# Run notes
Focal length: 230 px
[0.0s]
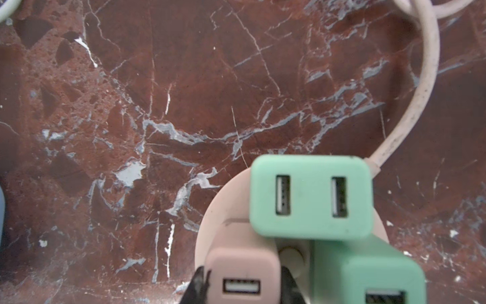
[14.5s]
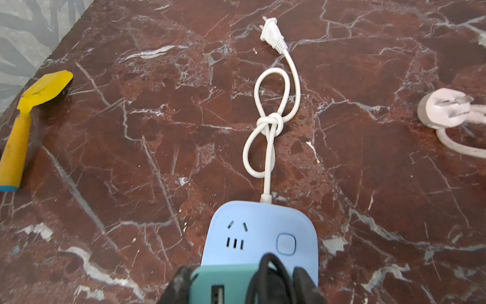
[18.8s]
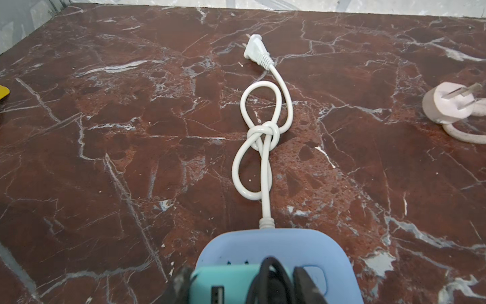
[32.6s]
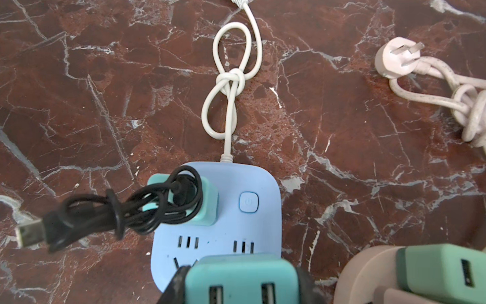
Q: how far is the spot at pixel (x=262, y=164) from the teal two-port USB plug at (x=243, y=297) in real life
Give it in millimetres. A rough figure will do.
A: ~151 mm
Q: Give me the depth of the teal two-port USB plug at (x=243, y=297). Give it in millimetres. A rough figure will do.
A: ~78 mm
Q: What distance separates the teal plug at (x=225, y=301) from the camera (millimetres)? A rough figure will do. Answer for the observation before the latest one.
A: ~82 mm
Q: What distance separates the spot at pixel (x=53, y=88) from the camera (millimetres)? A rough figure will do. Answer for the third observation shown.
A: ~301 mm
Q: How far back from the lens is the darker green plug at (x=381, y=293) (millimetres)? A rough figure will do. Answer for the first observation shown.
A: ~71 mm
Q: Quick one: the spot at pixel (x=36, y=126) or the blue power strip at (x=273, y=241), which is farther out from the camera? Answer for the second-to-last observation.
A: the spot at pixel (x=36, y=126)
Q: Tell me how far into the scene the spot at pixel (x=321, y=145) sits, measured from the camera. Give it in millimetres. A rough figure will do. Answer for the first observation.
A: ~148 mm
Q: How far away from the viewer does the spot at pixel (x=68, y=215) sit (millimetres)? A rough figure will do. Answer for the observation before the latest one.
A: ~197 mm
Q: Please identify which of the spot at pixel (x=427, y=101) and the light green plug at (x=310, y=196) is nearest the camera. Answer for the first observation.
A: the light green plug at (x=310, y=196)
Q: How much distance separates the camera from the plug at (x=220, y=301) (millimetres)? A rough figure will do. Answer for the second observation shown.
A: ~84 mm
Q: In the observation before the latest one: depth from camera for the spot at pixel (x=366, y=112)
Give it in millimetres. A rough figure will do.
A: ~249 mm
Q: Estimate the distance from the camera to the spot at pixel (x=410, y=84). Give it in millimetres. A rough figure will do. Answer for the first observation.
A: ~146 mm
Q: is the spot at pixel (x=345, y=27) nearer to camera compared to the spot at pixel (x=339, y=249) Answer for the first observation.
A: no
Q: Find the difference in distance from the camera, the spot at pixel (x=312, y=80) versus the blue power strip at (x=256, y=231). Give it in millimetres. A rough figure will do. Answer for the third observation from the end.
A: ~89 mm
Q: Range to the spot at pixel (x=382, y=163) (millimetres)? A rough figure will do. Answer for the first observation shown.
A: ~141 mm
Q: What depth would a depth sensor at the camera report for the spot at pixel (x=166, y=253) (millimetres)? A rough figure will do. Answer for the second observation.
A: ~239 mm
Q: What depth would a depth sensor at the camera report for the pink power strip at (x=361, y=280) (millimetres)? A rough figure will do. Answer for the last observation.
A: ~165 mm
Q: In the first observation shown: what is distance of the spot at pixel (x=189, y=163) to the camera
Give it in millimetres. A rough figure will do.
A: ~154 mm
